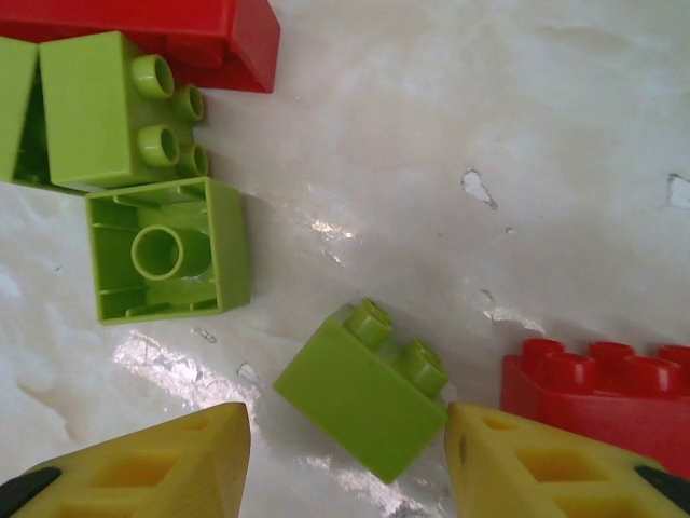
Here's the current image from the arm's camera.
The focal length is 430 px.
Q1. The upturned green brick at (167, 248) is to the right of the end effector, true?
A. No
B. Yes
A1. A

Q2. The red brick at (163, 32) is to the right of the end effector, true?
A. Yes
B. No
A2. B

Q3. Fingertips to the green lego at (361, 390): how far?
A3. 1.3 centimeters

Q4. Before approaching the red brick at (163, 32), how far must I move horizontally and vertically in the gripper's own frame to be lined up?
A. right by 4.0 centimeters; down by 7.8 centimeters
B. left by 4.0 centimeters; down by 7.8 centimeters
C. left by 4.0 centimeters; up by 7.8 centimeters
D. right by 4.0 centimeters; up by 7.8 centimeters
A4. C

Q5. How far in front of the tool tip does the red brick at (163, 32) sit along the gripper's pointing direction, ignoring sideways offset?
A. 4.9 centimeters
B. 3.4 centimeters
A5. B

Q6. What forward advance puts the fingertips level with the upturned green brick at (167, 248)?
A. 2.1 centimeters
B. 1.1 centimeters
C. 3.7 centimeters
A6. C

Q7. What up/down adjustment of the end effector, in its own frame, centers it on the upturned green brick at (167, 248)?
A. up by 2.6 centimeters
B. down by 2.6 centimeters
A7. A

